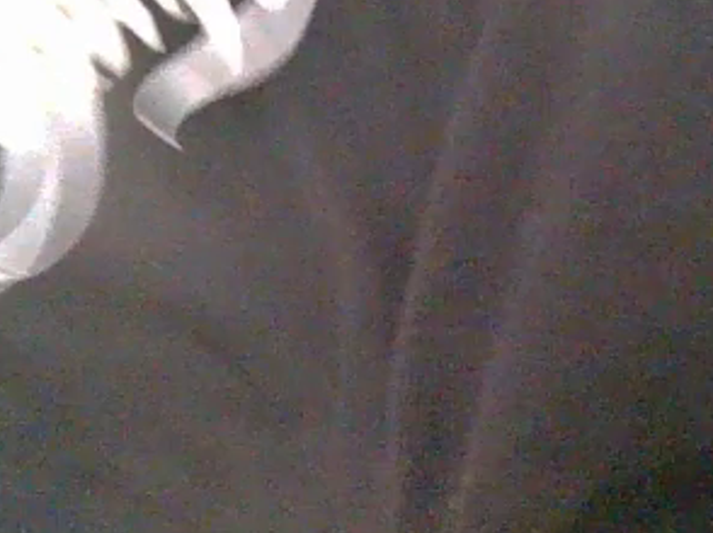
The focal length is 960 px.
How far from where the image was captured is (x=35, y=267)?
266 mm

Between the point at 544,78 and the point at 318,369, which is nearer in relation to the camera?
the point at 544,78

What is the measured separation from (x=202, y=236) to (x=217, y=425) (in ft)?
0.15

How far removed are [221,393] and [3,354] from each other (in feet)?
0.23

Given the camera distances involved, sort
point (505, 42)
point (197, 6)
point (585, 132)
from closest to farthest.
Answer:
1. point (585, 132)
2. point (505, 42)
3. point (197, 6)

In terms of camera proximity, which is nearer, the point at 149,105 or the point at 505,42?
the point at 505,42

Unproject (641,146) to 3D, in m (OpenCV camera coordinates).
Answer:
(0.054, -0.023, 0.177)

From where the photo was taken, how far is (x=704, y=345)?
16.9 centimetres

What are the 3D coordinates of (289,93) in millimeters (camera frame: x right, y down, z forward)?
(-16, -43, 238)

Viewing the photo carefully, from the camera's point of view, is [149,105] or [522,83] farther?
[149,105]

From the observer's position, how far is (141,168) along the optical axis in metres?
0.26

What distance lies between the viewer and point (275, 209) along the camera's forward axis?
0.23 meters

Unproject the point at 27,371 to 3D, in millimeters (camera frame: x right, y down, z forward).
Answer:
(-86, 27, 258)

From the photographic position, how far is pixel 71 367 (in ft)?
0.83

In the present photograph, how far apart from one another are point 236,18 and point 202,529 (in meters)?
0.13

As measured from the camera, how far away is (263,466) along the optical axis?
22.4cm

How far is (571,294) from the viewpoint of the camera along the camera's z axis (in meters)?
0.17

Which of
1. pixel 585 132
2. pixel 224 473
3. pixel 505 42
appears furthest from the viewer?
pixel 224 473

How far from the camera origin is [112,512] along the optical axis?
0.24 m

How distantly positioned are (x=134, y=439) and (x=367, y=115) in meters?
0.10

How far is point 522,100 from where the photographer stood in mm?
193

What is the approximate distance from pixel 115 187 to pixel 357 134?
7.2 cm
